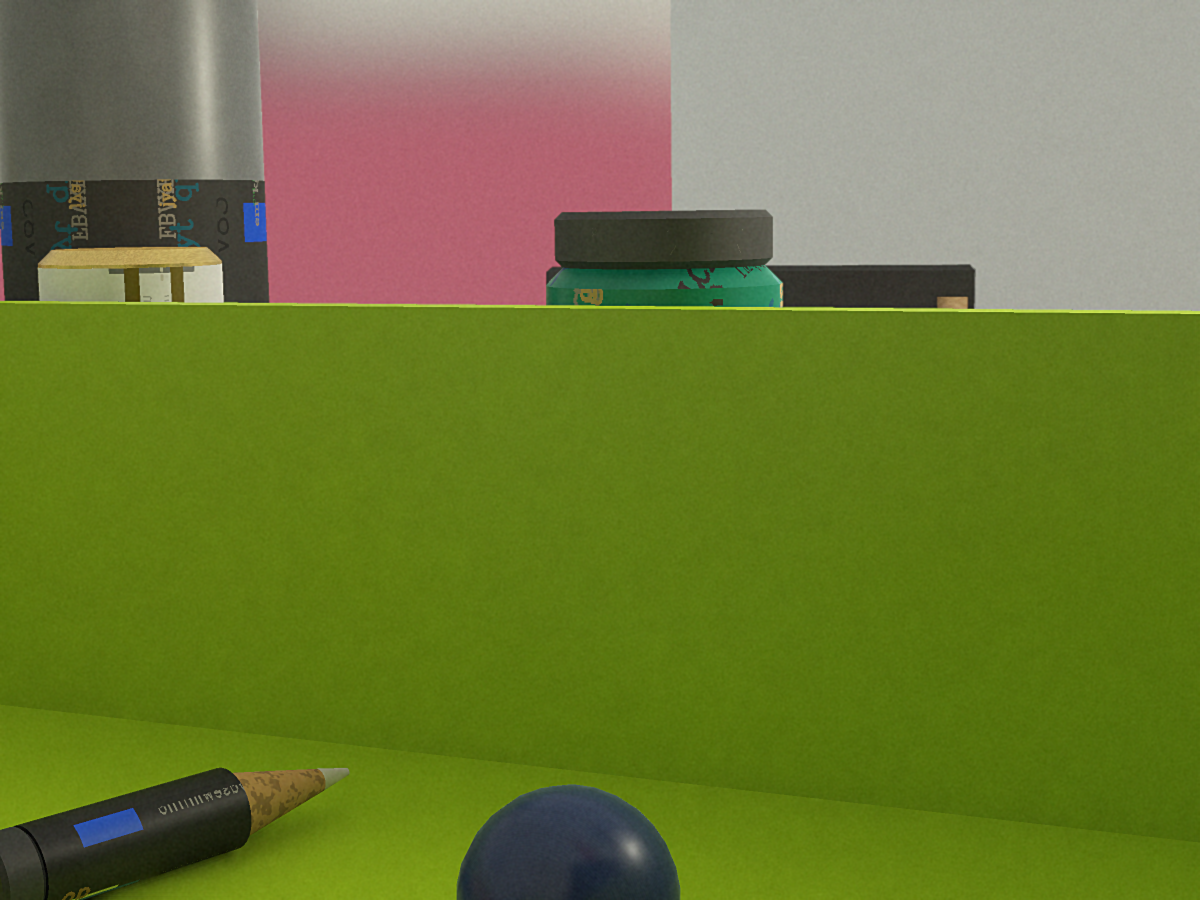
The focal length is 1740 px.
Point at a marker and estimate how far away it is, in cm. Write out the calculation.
Location: (148, 831)
Edges: (159, 784), (183, 866)
Apparent size = sqrt((183 - 159)^2 + (866 - 784)^2) = 85 px
Real size: about 1.8 cm
Depth = focal length * real size / apparent size = 1740 * 1.8 / 85 = 36.8 cm
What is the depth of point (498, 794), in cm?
42.4
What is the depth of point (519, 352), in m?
0.431
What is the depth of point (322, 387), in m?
0.453
